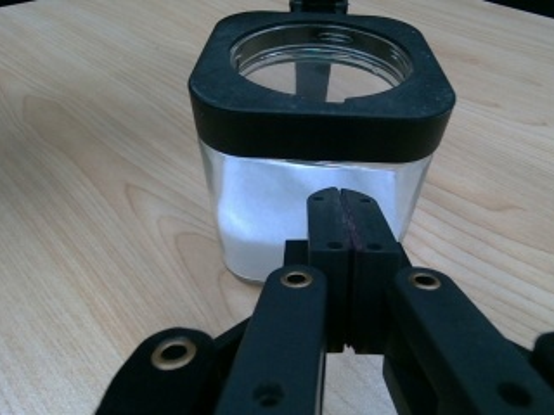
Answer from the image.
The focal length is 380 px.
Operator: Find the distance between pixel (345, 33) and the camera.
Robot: Pixel (345, 33) has a depth from the camera of 13.6cm.
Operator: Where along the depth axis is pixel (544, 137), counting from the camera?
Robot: In this image, the depth of pixel (544, 137) is roughly 22.5cm.
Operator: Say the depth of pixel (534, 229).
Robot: The camera is separated from pixel (534, 229) by 17.1cm.
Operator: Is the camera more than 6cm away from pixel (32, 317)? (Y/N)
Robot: Y
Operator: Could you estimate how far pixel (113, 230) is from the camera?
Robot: The range from the camera to pixel (113, 230) is 17.5cm.
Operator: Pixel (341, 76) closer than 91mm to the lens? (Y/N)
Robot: N
